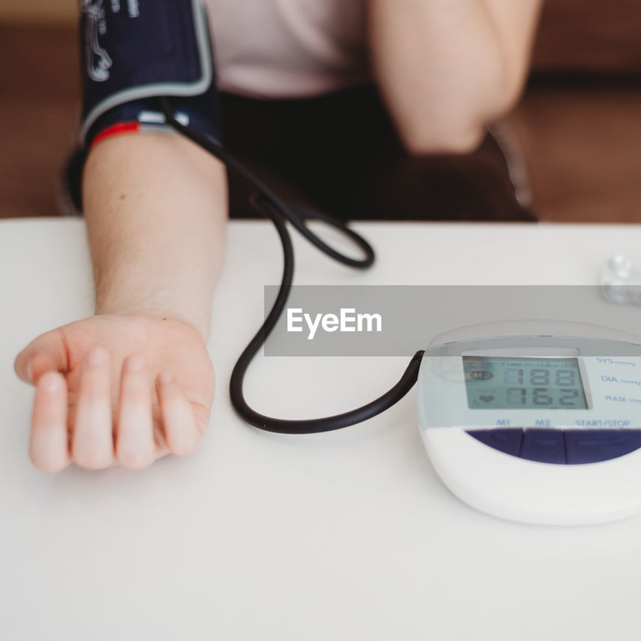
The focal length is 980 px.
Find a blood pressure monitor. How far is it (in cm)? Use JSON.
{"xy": [552, 421], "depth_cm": 45.4}
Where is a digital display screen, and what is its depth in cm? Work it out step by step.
Pixel: (524, 383)
Edges: (465, 380), (583, 388)
Size in the image = sqrt((583 - 465)^2 + (388 - 380)^2) = 118 px
Physical size: about 5.7 cm
Depth = focal length * physical size / size in the image = 980 * 5.7 / 118 = 47.3 cm
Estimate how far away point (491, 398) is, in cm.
46.4
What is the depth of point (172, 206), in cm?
58.7
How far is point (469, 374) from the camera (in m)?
0.476
